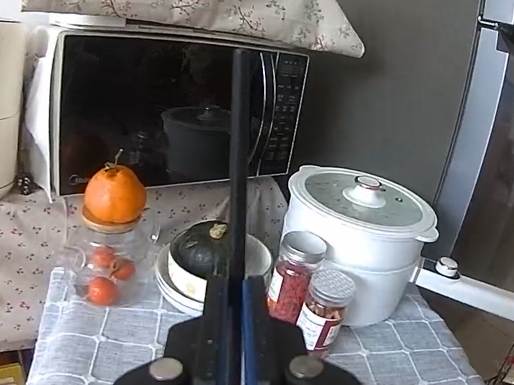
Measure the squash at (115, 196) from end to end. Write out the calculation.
True size ≈ 7.9 cm
Opposite edges: (92, 219), (137, 176)
Size in the image = √((137 - 92)² + (219 - 176)²) = 62 px
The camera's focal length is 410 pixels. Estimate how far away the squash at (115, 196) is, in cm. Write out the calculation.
Distance = focal length × true size / size in the image = 410 × 7.9 / 62 = 52.2 cm
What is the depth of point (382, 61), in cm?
78.1
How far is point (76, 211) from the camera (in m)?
0.629
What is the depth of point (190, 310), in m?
0.532
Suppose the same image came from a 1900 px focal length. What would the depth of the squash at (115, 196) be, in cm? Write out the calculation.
Distance = focal length × true size / size in the image = 1900 × 7.9 / 62 = 242.1 cm
